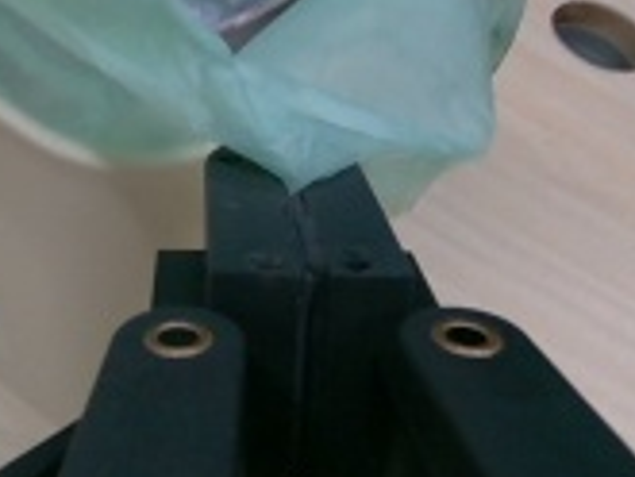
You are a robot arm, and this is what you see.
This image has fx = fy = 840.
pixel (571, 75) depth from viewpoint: 393mm
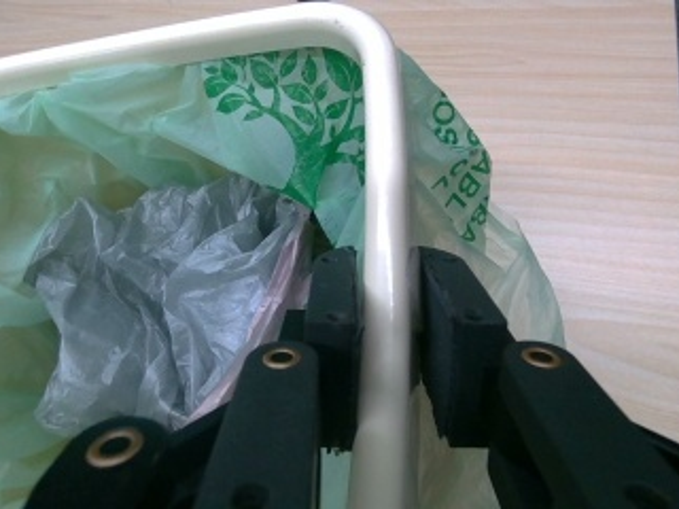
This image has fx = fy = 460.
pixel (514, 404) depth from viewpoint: 63mm
